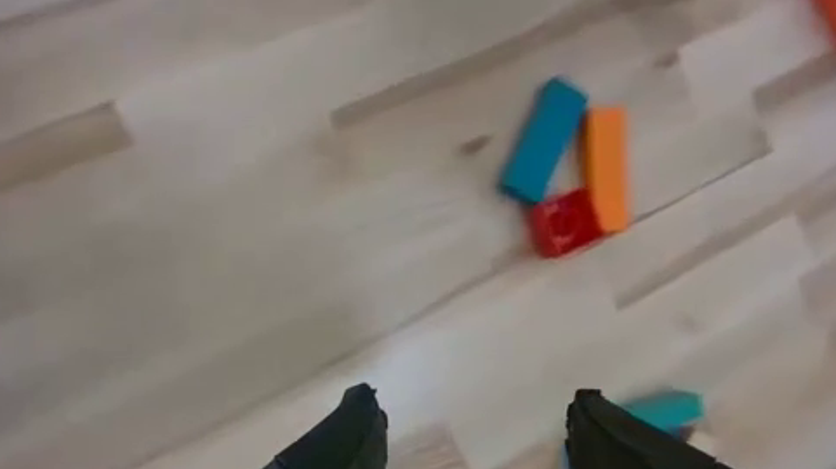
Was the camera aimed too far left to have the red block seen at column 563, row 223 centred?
yes
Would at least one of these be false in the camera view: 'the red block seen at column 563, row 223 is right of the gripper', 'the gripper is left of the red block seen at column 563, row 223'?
no
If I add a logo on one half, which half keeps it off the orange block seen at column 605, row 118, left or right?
left
